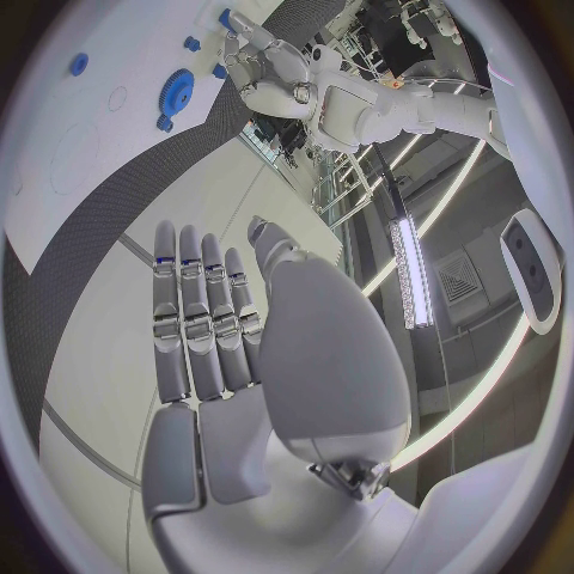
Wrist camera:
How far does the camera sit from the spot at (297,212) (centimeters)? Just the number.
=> 137.3
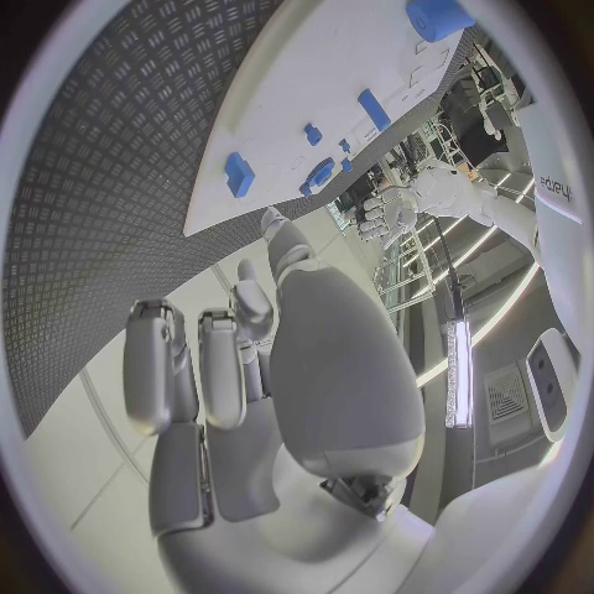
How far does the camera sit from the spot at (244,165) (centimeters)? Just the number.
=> 11.6
